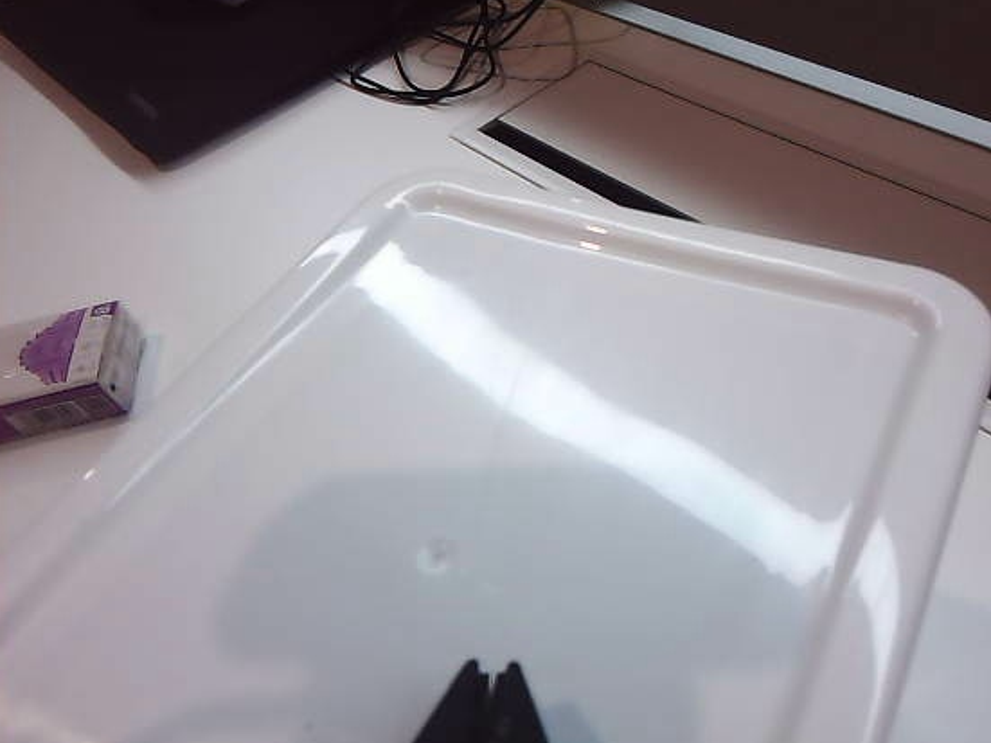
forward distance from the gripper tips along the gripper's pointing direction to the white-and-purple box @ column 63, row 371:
242 mm.
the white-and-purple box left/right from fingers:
Left 219 mm.
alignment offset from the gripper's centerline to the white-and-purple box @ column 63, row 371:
Left 219 mm, down 104 mm.
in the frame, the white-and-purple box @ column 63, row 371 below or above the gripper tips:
Above.
